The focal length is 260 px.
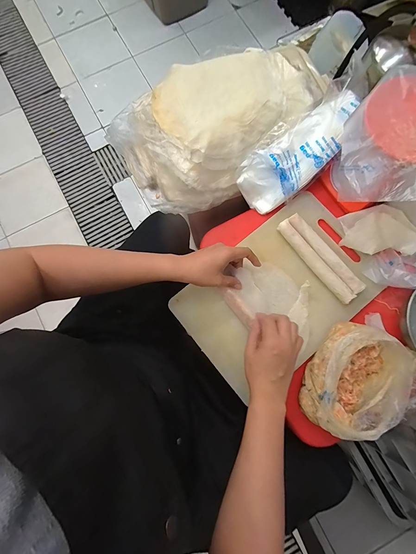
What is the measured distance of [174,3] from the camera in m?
1.32

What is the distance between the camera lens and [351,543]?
0.72m

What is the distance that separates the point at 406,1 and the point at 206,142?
52.7 centimetres

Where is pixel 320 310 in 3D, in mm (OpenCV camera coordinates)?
(226, 67, 526)

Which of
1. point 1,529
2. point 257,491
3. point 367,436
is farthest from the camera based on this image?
point 367,436

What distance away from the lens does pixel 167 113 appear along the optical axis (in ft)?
1.72

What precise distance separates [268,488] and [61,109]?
1693mm

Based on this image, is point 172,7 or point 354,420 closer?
point 354,420

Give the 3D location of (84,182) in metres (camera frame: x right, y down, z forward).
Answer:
(-0.594, -0.452, 1.255)

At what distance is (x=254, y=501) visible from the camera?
325 millimetres

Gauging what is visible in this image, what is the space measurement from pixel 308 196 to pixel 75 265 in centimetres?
48.3

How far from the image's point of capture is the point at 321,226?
56.9 centimetres

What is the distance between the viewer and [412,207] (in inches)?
20.71

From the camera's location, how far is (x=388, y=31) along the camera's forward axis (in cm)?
62.2

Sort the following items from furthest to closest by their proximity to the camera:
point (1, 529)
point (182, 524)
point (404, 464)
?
point (404, 464)
point (182, 524)
point (1, 529)

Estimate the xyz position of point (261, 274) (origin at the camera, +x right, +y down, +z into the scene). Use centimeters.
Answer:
(10.9, -0.4, 53.8)

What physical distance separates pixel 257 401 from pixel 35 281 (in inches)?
14.66

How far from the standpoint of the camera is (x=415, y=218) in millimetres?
525

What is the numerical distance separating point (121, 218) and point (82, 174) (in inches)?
11.55

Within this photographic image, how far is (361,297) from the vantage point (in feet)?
1.72

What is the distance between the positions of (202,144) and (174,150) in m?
0.07

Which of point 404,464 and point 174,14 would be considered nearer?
point 404,464
